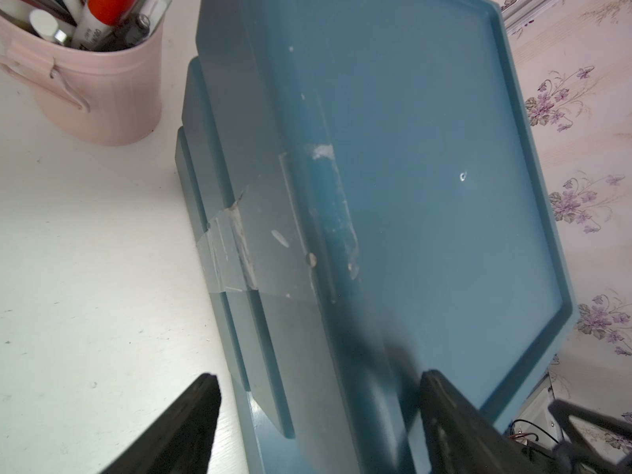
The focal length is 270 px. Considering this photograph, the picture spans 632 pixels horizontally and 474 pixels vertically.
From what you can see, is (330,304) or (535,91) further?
(535,91)

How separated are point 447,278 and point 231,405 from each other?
0.243 metres

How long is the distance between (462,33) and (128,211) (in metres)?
0.289

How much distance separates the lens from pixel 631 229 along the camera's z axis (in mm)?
507

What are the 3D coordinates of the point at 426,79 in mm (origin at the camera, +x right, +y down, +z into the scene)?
(57, -75, 133)

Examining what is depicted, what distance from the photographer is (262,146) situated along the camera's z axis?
0.311ft

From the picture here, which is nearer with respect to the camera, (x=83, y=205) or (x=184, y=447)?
(x=184, y=447)

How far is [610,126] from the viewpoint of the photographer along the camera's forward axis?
516mm

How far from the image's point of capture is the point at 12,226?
20.5cm

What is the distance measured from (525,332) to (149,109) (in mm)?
317

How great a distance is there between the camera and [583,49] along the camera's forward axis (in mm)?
537

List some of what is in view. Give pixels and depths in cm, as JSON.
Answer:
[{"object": "blue cabinet", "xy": [418, 185], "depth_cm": 12.0}]

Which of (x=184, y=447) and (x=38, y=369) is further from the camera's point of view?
(x=38, y=369)

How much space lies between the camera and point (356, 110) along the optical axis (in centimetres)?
10.4

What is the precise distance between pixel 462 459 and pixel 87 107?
10.19 inches

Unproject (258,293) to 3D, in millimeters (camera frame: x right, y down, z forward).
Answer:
(-28, 26, 133)

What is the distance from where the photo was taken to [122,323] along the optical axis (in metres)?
0.231

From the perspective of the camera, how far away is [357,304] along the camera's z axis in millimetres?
83
